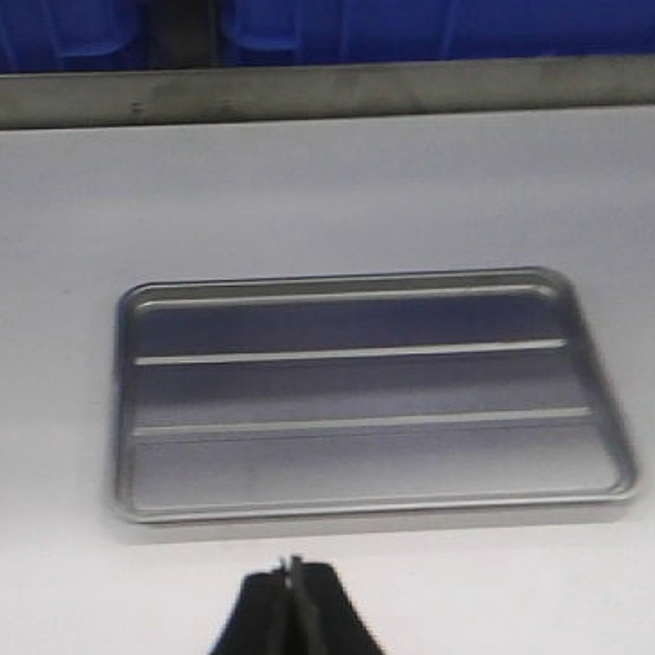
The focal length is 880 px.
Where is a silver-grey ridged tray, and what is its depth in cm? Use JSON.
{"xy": [390, 392], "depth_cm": 42.8}
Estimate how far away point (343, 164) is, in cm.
54.4
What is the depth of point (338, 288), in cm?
46.8
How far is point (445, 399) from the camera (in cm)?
42.4
